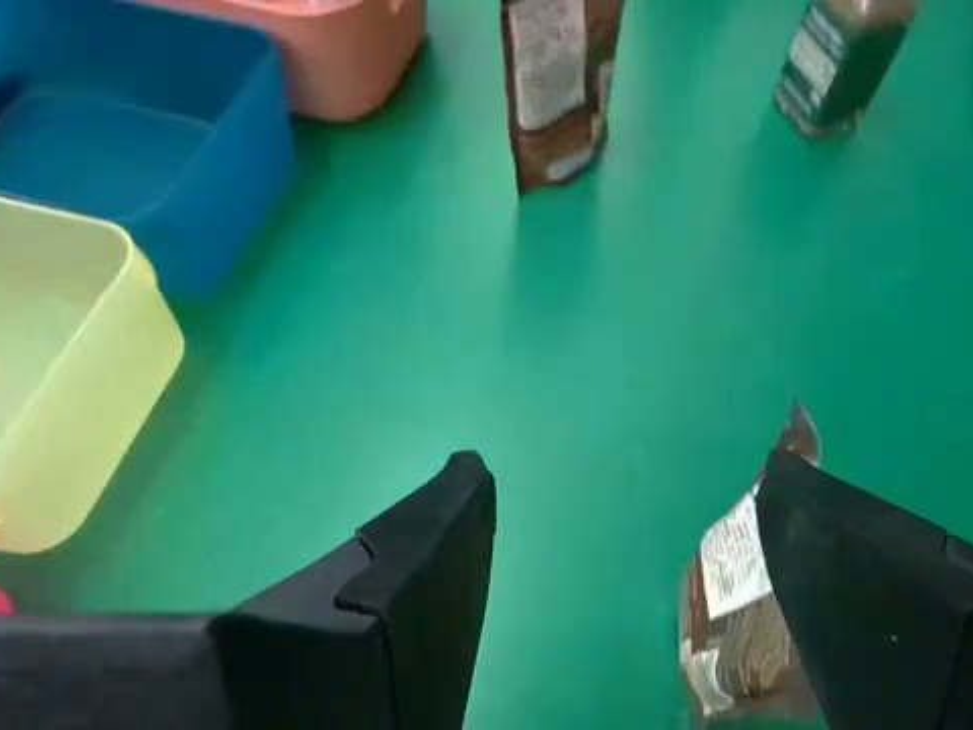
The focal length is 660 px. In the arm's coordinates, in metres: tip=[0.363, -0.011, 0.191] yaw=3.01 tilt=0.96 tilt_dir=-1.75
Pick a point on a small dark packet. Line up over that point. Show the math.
Small dark packet: pixel (560, 31)
Spot straight below the gripper: (565, 675)
Error right in the image ~ -0.008 m
Error up in the image ~ 0.242 m
Image right, in the arm's axes = (cos(yaw), sin(yaw)) = (cos(3.01), sin(3.01)) = (-0.991, 0.131)
Image up, in the arm's axes = (-sin(yaw), cos(yaw)) = (-0.131, -0.991)
Move = error right * image right + error up * image up = -0.008 * (-0.991, 0.131) + 0.242 * (-0.131, -0.991) = (-0.024, -0.241) m
Goal = tip + move = (0.363, -0.011) + (-0.024, -0.241) = (0.339, -0.252) m
Length of the move = sqrt((-0.024)**2 + (-0.241)**2) = 0.242 m
Lined up already (within 0.02 m)? 0.242 >= 0.02, so no
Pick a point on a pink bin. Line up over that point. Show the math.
Pink bin: pixel (351, 39)
Spot straight below the gripper: (565, 675)
Error right in the image ~ -0.110 m
Error up in the image ~ 0.274 m
Image right, in the arm's axes = (cos(yaw), sin(yaw)) = (cos(3.01), sin(3.01)) = (-0.991, 0.131)
Image up, in the arm's axes = (-sin(yaw), cos(yaw)) = (-0.131, -0.991)
Move = error right * image right + error up * image up = -0.110 * (-0.991, 0.131) + 0.274 * (-0.131, -0.991) = (0.073, -0.286) m
Goal = tip + move = (0.363, -0.011) + (0.073, -0.286) = (0.436, -0.297) m
Length of the move = sqrt(0.073**2 + (-0.286)**2) = 0.295 m
Lined up already (within 0.02 m)? 0.295 >= 0.02, so no
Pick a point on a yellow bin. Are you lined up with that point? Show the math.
Yellow bin: pixel (45, 341)
Spot straight below the gripper: (565, 675)
Error right in the image ~ -0.240 m
Error up in the image ~ 0.137 m
Image right, in the arm's axes = (cos(yaw), sin(yaw)) = (cos(3.01), sin(3.01)) = (-0.991, 0.131)
Image up, in the arm's axes = (-sin(yaw), cos(yaw)) = (-0.131, -0.991)
Move = error right * image right + error up * image up = -0.240 * (-0.991, 0.131) + 0.137 * (-0.131, -0.991) = (0.220, -0.167) m
Goal = tip + move = (0.363, -0.011) + (0.220, -0.167) = (0.583, -0.178) m
Length of the move = sqrt(0.220**2 + (-0.167)**2) = 0.276 m
Lined up (within 0.02 m)? 0.276 >= 0.02, so no
